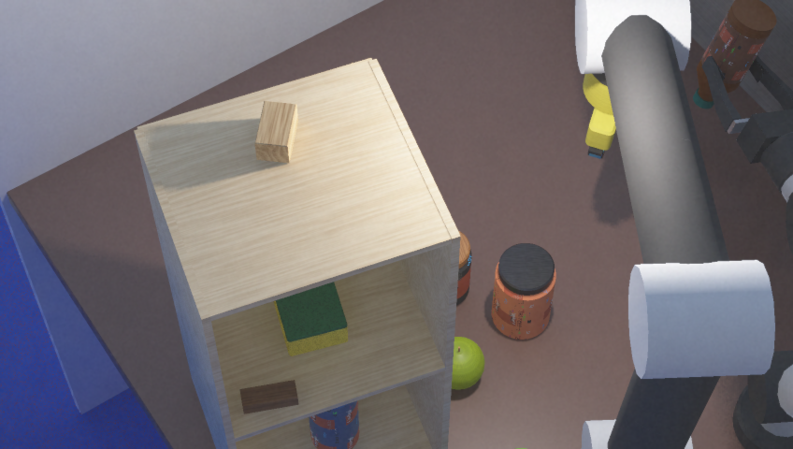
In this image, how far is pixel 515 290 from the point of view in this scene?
1.97 meters

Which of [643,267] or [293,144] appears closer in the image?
[643,267]

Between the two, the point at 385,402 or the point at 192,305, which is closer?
the point at 192,305

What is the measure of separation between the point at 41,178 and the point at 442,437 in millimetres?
701

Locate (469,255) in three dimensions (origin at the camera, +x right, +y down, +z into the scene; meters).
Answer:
(0.093, 0.040, 2.030)

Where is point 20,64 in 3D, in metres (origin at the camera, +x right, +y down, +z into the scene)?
(-0.474, -0.202, 2.018)

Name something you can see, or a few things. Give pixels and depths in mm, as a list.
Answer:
- jar [523,291]: 1962 mm

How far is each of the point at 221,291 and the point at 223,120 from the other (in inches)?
7.80

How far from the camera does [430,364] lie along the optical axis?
1.74 m

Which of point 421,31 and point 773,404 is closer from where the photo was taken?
point 773,404

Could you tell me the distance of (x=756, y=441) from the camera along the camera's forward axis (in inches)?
76.68

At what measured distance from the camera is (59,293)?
244.2 cm

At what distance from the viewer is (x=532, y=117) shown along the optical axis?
2.26 metres

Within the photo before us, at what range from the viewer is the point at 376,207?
5.055 feet

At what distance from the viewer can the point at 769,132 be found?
6.623 ft

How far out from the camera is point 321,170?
1564 mm

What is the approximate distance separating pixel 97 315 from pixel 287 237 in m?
0.64

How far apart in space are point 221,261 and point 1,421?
1371 millimetres
